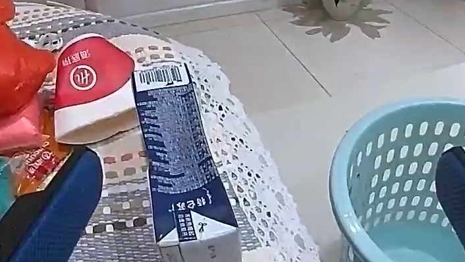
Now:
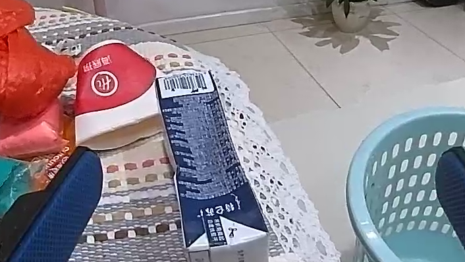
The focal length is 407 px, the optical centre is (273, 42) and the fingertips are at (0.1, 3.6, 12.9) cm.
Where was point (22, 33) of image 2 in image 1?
[2, 30]
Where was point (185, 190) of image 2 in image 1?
[157, 184]
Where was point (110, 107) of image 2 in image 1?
[88, 101]
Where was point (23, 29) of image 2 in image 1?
[3, 25]
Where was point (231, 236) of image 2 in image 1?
[201, 231]
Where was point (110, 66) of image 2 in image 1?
[89, 60]
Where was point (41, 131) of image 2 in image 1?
[22, 126]
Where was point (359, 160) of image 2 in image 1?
[343, 150]
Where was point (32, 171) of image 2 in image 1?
[12, 167]
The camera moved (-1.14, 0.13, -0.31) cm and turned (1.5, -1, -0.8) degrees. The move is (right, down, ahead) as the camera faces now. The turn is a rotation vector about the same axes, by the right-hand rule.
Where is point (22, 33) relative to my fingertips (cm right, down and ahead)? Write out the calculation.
Same point in image 1: (2, 30)
Lens distortion: too large to triangulate
Depth by eye ≈ 26.5 cm
Right of the camera ≈ -18.9 cm
Down from the camera ≈ -0.7 cm
From the fingertips = (right, down, depth) - fingertips = (-18.9, -0.7, 26.5) - (0.1, 3.6, 12.9) = (-19.0, -4.3, 13.6) cm
Between the fingers? no
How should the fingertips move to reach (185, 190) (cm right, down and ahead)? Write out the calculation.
Same point in image 1: (157, 184)
Lens distortion: too large to triangulate
Depth by eye ≈ 18.7 cm
Right of the camera ≈ -4.3 cm
Down from the camera ≈ 7.2 cm
From the fingertips = (right, down, depth) - fingertips = (-4.3, 7.2, 18.7) - (0.1, 3.6, 12.9) = (-4.4, 3.6, 5.8) cm
Between the fingers? no
